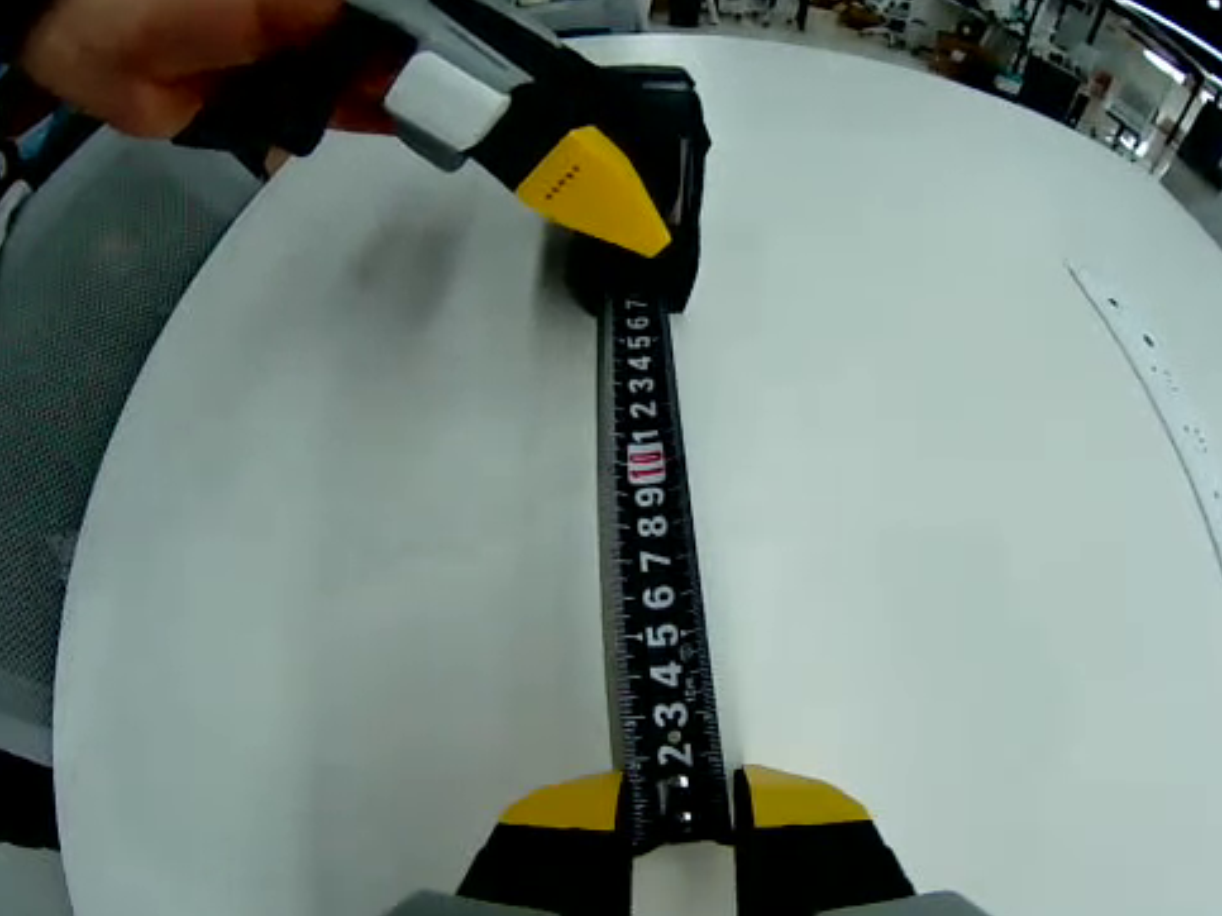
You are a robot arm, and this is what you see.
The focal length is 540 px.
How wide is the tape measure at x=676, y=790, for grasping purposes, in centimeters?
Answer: 2.3 centimeters
